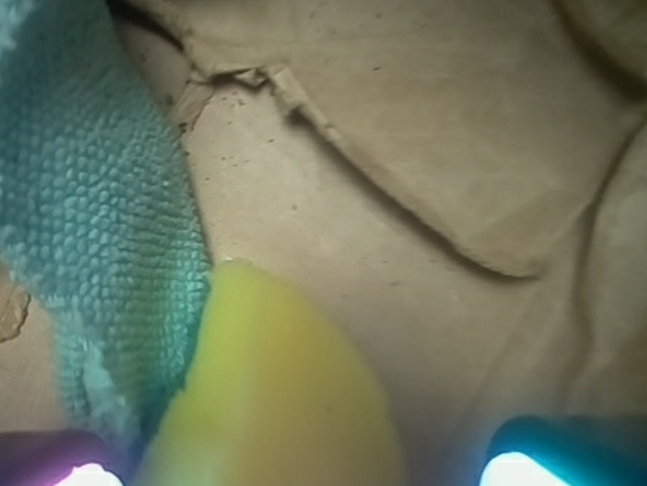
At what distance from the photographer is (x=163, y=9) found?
102mm

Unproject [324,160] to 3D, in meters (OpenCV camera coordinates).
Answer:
(0.000, -0.018, 0.106)

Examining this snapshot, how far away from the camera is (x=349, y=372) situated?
98mm

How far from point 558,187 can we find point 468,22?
0.04 m

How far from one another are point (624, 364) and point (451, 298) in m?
0.04

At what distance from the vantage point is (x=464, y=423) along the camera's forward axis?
0.10 meters

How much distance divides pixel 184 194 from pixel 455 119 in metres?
0.06

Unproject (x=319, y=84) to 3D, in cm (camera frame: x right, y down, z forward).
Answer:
(-0.1, -3.3, 10.5)

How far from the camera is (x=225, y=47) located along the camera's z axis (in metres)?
0.10

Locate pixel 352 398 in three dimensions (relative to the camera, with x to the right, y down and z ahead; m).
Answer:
(0.006, 0.031, 0.096)

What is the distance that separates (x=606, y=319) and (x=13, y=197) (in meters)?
0.11

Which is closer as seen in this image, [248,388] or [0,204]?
[0,204]

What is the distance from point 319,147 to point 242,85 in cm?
2.1

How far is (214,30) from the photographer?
105mm

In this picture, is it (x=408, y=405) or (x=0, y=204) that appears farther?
(x=408, y=405)

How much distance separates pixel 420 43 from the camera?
0.365 ft

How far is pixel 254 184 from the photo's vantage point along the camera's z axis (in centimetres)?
10.4

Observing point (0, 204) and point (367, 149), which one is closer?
point (0, 204)

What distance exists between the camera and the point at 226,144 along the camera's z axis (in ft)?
0.34

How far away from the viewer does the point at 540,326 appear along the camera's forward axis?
0.336ft

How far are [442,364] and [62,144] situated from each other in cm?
8.1
